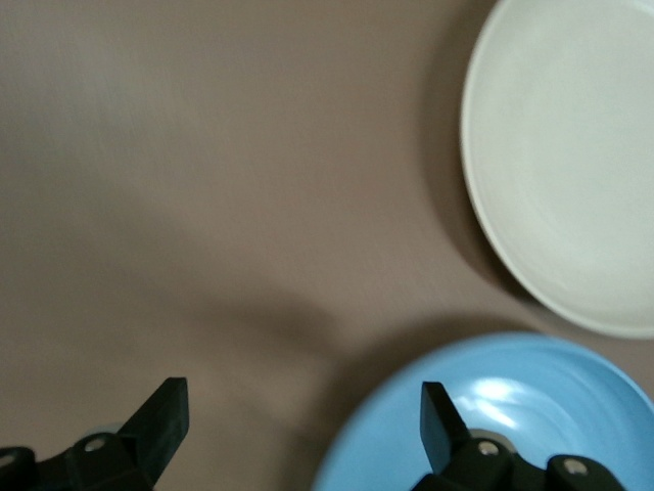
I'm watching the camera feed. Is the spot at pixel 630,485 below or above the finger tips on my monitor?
Below

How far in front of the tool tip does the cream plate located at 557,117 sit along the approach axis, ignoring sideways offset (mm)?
~60 mm

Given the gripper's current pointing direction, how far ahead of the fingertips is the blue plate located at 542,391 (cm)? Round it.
~5 cm

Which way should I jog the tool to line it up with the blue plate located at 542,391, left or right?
Right

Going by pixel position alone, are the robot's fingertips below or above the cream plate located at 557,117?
Below

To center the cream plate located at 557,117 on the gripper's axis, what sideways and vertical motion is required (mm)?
Right by 133 mm, up by 129 mm

